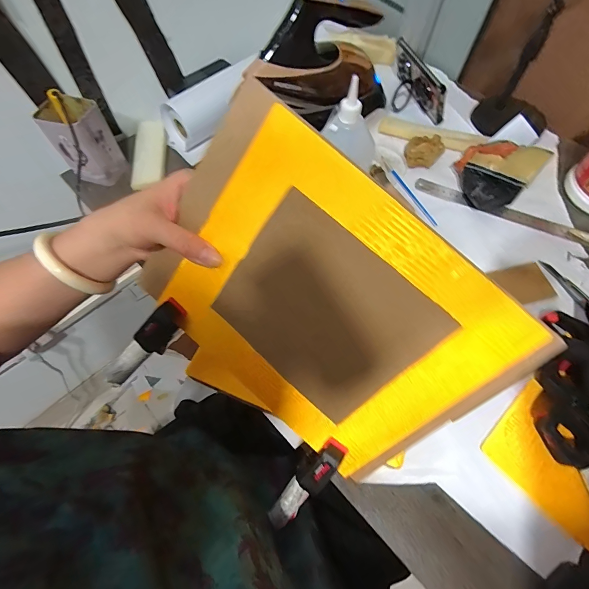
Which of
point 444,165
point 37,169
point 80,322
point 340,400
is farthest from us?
point 80,322

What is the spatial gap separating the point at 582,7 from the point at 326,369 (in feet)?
2.501

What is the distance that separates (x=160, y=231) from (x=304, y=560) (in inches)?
12.12

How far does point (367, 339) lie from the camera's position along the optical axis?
25.8 cm

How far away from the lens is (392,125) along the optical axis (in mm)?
612

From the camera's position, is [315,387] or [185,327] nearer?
[315,387]

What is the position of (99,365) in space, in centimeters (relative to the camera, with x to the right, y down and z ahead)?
(-53.8, 19.7, 94.1)

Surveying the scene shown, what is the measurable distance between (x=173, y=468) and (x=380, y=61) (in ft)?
2.680

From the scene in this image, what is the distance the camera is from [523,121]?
21.45 inches

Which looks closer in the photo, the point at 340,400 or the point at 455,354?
the point at 455,354

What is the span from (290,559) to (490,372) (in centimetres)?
23.6

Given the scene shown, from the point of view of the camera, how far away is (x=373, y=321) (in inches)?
9.94

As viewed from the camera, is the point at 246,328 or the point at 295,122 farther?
the point at 246,328

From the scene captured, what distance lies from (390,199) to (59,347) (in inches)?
35.12

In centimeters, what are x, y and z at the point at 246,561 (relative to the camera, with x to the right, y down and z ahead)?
(-3.0, 17.0, 21.6)

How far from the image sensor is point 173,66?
598mm

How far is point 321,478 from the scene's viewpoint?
290 millimetres

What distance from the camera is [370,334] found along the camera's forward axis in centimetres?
25.6

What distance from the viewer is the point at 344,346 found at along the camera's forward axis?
0.267 m

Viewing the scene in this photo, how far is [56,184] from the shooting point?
0.556m

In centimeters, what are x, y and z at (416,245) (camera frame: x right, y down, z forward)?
(8.4, -3.3, 23.4)

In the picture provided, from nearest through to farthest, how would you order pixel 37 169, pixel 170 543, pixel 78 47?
pixel 170 543
pixel 78 47
pixel 37 169

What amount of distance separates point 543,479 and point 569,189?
1.468ft
